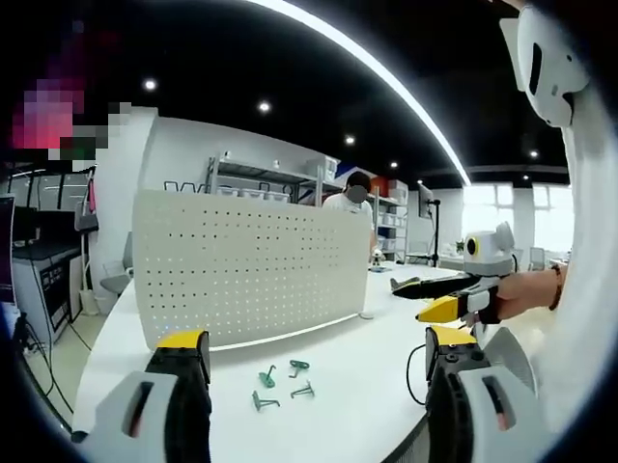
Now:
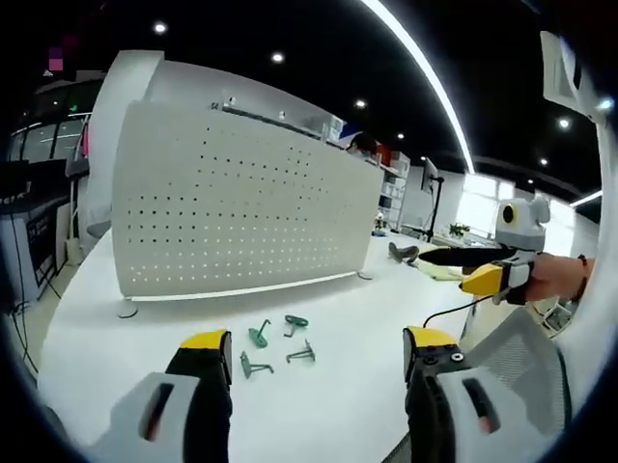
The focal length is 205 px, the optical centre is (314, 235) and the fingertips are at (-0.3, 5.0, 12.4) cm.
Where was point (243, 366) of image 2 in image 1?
[254, 402]
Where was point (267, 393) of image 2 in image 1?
[276, 425]
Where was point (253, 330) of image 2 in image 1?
[263, 374]
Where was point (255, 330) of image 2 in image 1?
[264, 373]
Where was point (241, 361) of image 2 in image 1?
[253, 398]
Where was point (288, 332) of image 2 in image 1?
[292, 374]
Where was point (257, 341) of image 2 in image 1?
[266, 383]
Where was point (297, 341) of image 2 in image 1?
[301, 381]
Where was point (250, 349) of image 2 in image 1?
[260, 389]
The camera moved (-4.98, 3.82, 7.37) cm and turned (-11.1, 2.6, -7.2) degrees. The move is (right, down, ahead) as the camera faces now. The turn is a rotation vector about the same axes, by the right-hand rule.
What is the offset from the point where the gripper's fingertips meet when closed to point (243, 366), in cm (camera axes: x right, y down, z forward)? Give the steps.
Same point in image 1: (254, 402)
Lens distortion: too large to triangulate
Depth by eye ≈ 23.0 cm
Right of the camera ≈ -9.9 cm
Down from the camera ≈ 18.3 cm
Offset = (right, down, depth) - fingertips = (-9.9, 18.3, 23.0) - (-0.3, 5.0, 12.4) = (-9.6, 13.3, 10.6) cm
Between the fingers? no
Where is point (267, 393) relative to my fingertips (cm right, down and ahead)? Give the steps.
Same point in image 1: (276, 425)
Lens distortion: too large to triangulate
Depth by eye ≈ 20.3 cm
Right of the camera ≈ -6.0 cm
Down from the camera ≈ 20.5 cm
Offset = (right, down, depth) - fingertips = (-6.0, 20.5, 20.3) - (-0.3, 5.0, 12.4) = (-5.7, 15.5, 7.9) cm
Between the fingers? no
